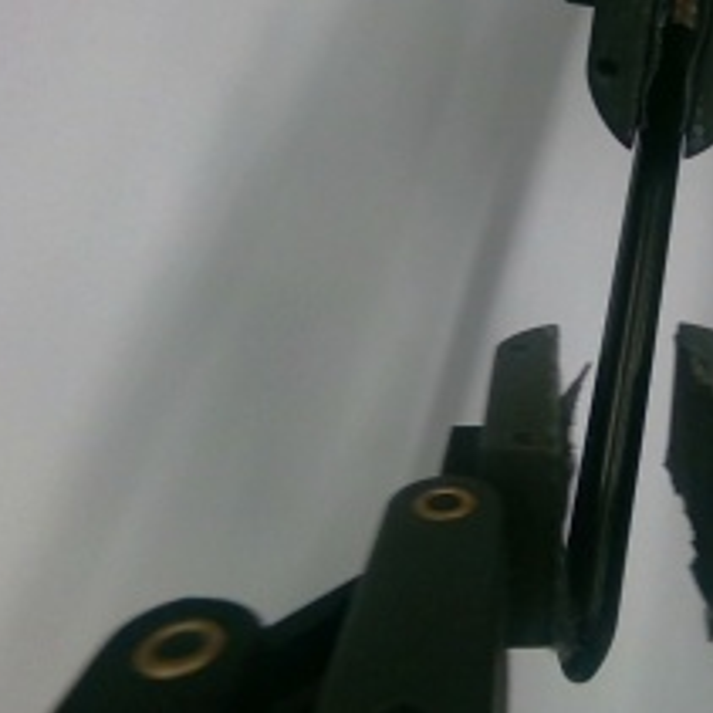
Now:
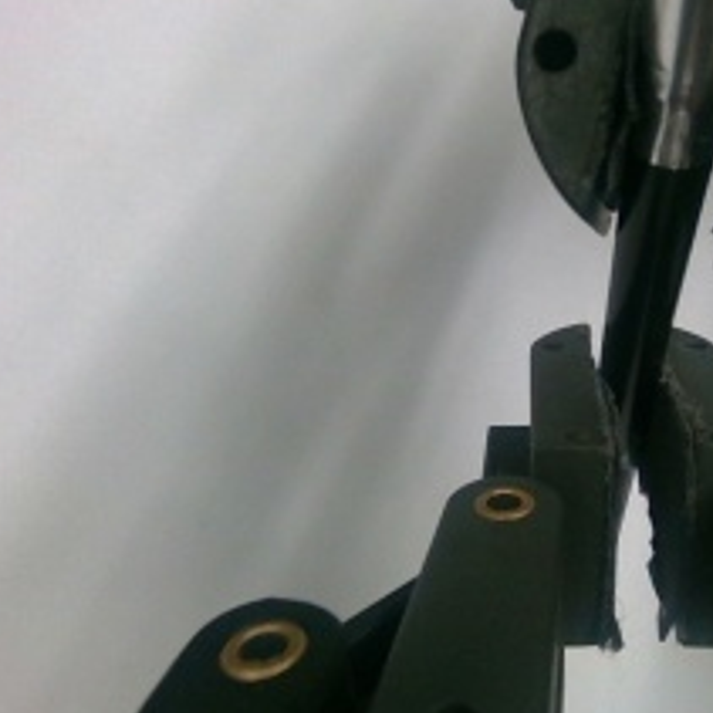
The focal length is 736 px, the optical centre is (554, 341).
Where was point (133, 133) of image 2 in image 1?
[138, 31]
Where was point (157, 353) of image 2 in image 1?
[196, 241]
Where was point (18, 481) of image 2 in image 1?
[90, 368]
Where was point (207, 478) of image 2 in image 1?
[260, 351]
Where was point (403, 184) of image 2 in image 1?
[409, 57]
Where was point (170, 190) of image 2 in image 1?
[183, 85]
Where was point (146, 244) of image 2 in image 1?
[170, 140]
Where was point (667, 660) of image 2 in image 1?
hidden
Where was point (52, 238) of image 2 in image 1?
[80, 142]
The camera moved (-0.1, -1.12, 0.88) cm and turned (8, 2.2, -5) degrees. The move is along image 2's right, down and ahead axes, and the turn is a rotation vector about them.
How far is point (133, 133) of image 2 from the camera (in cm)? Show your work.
Same point in image 1: (138, 31)
Lens distortion: small
Corrected for the turn = (138, 31) rotated by (-8, -2.2, 5) degrees = (146, 106)
Parallax in y = 106 - 133 = -27 px
Pixels from centre = 106 - 341 = -235 px
Depth = (focal length · move down - pixels from centre · move ahead) / parallax = (736 · (-1.12) - (-235) · 0.88) / (-27) = (-824.32 - (-206.8)) / (-27) = -617.52 / (-27) = 22.9 cm
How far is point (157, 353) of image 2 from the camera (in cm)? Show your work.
Same point in image 1: (196, 241)
Lens distortion: small
Corrected for the turn = (196, 241) rotated by (-8, -2.2, 5) degrees = (171, 311)
Parallax in y = 311 - 353 = -42 px
Pixels from centre = 311 - 341 = -30 px
Depth = (focal length · move down - pixels from centre · move ahead) / parallax = (736 · (-1.12) - (-30) · 0.88) / (-42) = (-824.32 - (-26.4)) / (-42) = -797.92 / (-42) = 19.0 cm
